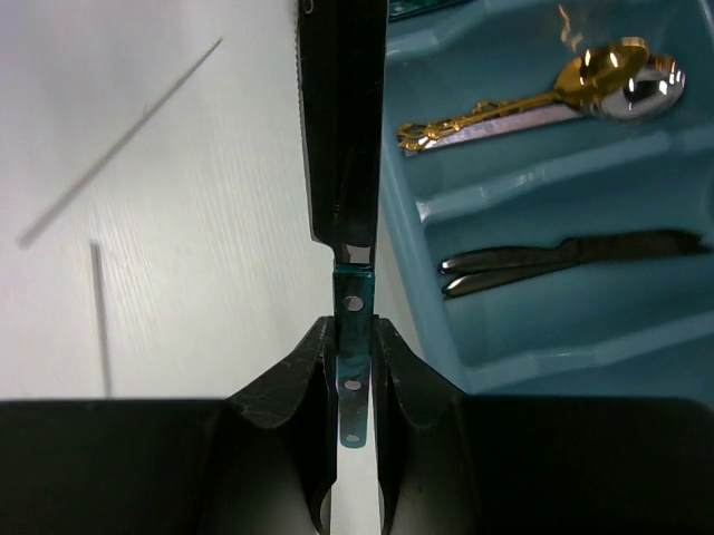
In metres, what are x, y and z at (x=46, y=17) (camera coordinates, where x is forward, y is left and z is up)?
(0.379, 0.267, 0.217)

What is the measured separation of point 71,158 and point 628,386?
483 millimetres

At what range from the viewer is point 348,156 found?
9.7cm

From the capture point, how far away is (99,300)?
354 mm

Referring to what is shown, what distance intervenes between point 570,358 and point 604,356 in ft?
0.06

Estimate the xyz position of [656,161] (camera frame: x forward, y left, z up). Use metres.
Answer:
(0.305, -0.213, 0.074)

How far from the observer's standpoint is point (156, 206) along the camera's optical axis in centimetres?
36.1

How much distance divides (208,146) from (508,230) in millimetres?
252

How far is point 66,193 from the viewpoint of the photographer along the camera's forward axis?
1.193ft

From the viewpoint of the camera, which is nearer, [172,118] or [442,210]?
[442,210]

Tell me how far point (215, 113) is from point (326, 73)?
315 millimetres

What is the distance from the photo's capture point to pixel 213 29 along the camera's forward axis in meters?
0.38

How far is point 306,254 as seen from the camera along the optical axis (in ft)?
1.16

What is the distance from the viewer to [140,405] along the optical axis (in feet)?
0.11

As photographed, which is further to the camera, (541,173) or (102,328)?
(102,328)

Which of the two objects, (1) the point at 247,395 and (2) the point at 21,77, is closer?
(1) the point at 247,395

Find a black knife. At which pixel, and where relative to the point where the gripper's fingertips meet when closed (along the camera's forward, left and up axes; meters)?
(344, 134), offset (-0.055, 0.002, 0.049)

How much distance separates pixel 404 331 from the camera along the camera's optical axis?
0.35 meters
